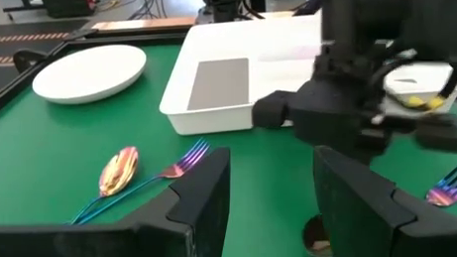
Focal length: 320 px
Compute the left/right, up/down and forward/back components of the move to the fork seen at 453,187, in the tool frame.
right: 0.209m, down: 0.136m and forward: 0.193m
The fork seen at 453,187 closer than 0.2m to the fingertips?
nope
